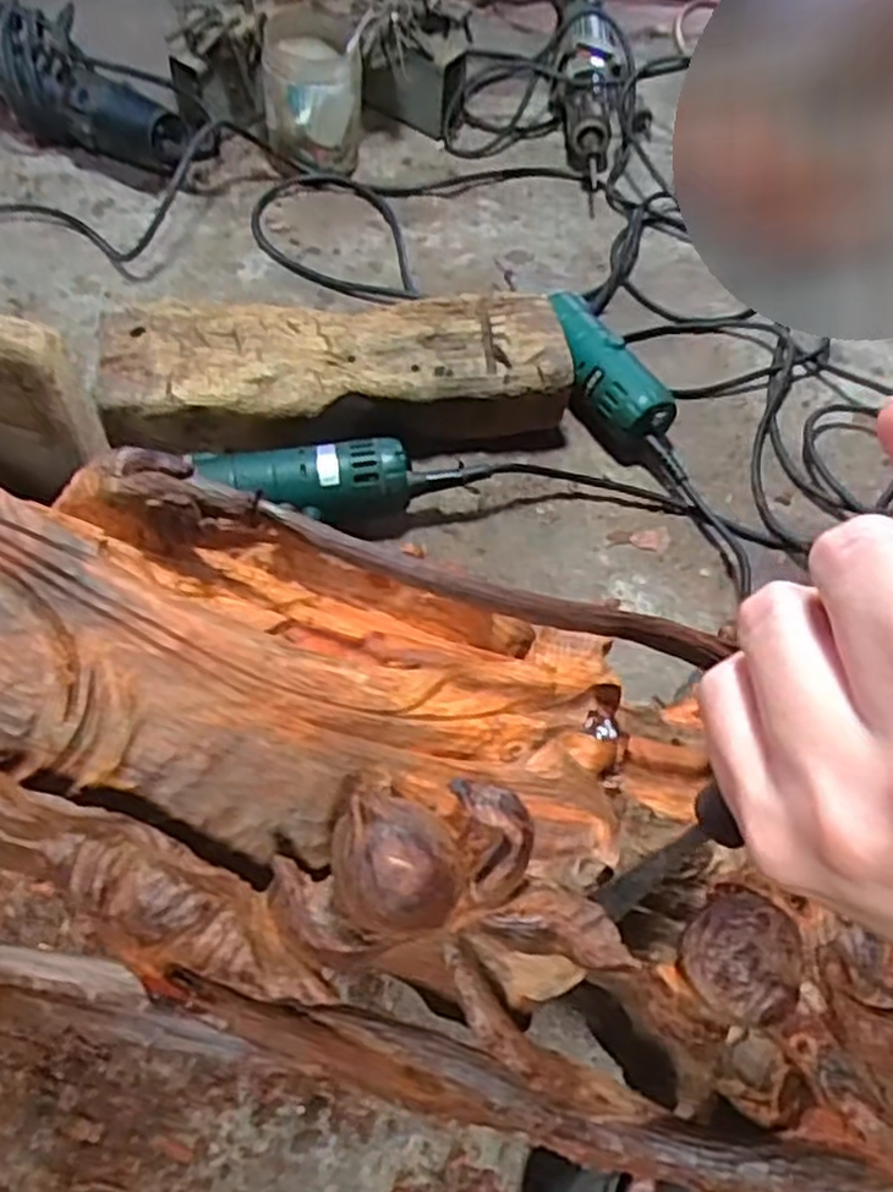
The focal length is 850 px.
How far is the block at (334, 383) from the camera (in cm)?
63.1
